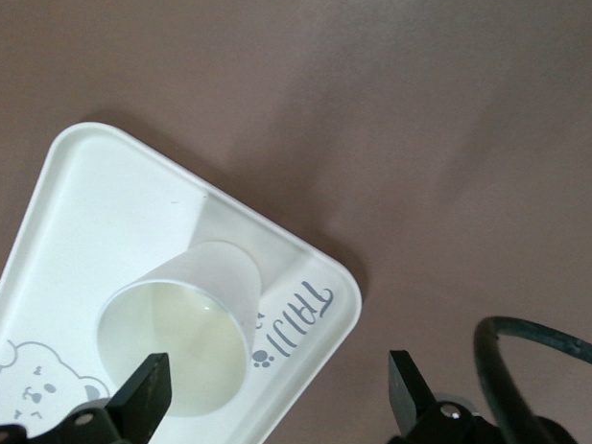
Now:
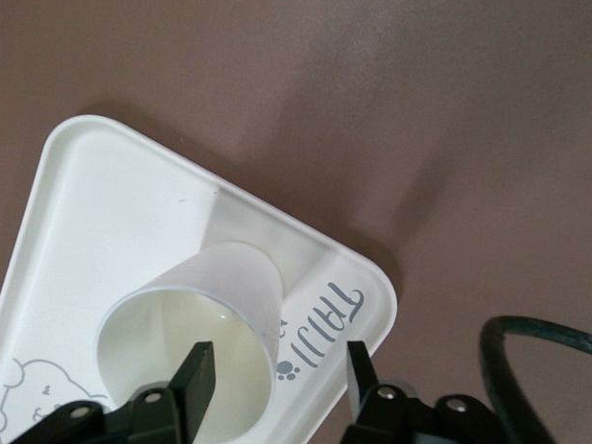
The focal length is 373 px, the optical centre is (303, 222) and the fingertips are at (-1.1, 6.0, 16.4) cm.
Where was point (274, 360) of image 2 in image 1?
[250, 349]
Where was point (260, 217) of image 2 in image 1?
[244, 220]
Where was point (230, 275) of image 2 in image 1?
[215, 272]
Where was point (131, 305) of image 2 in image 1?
[126, 296]
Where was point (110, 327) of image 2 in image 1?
[108, 314]
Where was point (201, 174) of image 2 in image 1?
[192, 179]
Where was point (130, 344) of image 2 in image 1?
[125, 330]
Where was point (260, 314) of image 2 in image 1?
[239, 307]
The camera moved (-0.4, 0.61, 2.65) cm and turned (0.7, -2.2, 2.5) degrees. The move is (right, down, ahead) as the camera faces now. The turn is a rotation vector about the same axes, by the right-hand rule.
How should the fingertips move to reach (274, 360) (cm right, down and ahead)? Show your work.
Match in image 1: (250, 349)
Lens distortion: small
Without the rotation = (250, 349) rotated by (-0.7, 2.2, -2.5) degrees = (270, 355)
Shift in y = 355 - 360 = -5 px, too small to triangulate
Depth ~ 15.4 cm
Right of the camera = (x - centre x) * depth / focal length = (274 - 303) * 15.4 / 373 = -1.2 cm
Down from the camera = (y - centre y) * depth / focal length = (360 - 222) * 15.4 / 373 = 5.7 cm
Offset = (right, down, depth) - fingertips = (-1.2, 5.7, 15.4) - (-1.1, 6.0, 16.4) = (-0.1, -0.3, -1.0) cm
Would the fingertips close on that exact spot? yes
